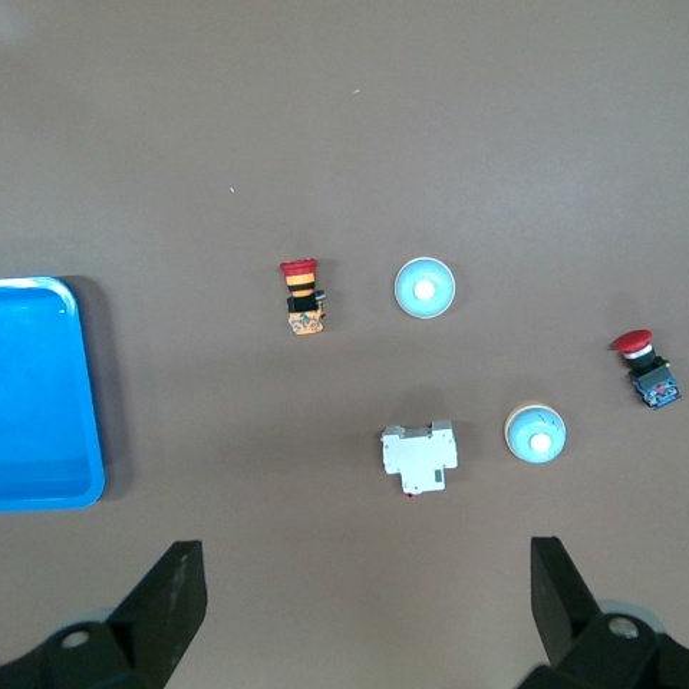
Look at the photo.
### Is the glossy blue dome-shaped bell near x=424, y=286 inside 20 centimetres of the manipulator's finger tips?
no

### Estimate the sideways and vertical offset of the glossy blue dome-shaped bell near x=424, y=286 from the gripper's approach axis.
3.5 centimetres to the right, then 7.4 centimetres up

